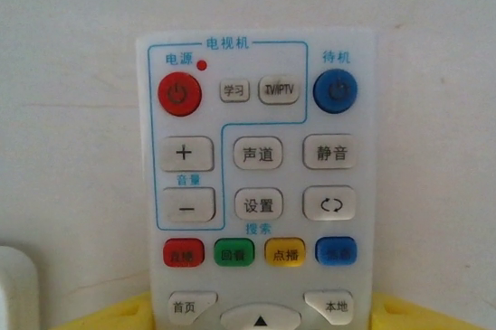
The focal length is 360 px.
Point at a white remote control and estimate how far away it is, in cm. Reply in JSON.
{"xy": [261, 171], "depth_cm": 7.0}
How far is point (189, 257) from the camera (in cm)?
7.2
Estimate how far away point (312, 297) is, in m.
0.07
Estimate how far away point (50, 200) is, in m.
0.09
